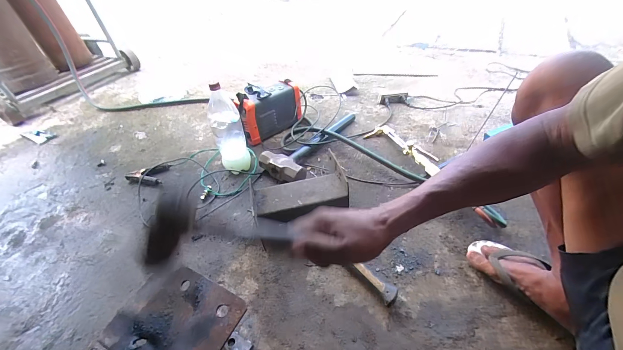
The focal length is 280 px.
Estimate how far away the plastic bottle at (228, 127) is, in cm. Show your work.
Opposite edges: (213, 83), (236, 173)
Physical span ~ 30.0 cm
Span in the image = sqrt((236 - 213)**2 + (173 - 83)**2) = 93 px
Distance from the camera = focal length * physical span / span in the image = 280 * 30.0 / 93 = 90.3 cm
